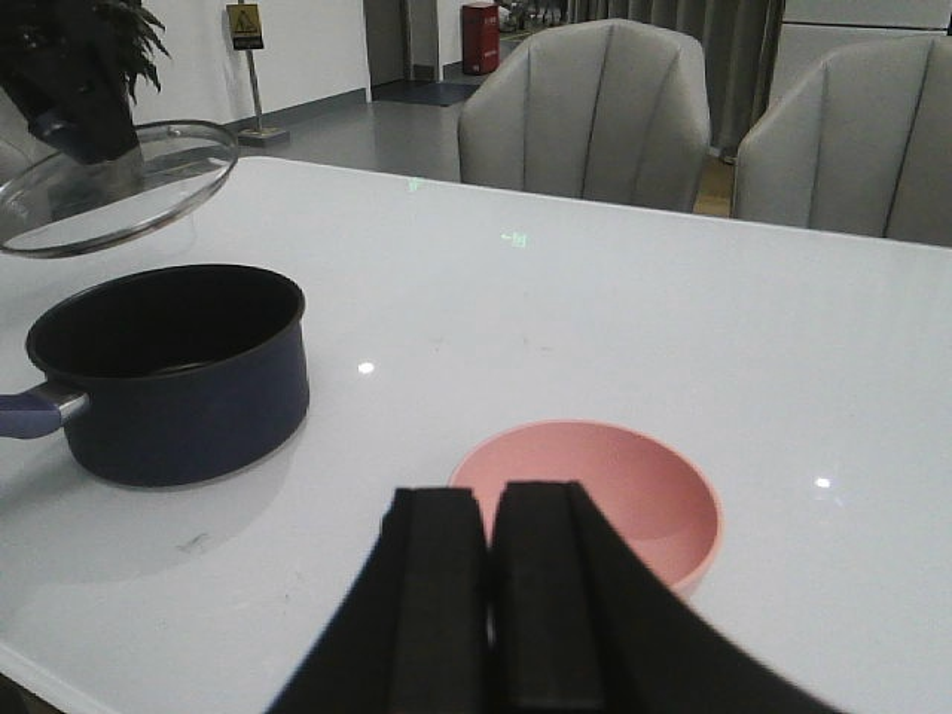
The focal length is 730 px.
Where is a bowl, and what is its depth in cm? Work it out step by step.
Position in the image: (652, 494)
Edge pixels: (469, 455), (720, 532)
Apparent size = sqrt((720 - 469)^2 + (532 - 455)^2) = 263 px
True size: about 13.2 cm
Distance = focal length * true size / apparent size = 730 * 13.2 / 263 = 36.6 cm
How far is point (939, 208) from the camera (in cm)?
114.4
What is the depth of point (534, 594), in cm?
8.8
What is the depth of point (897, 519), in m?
0.434
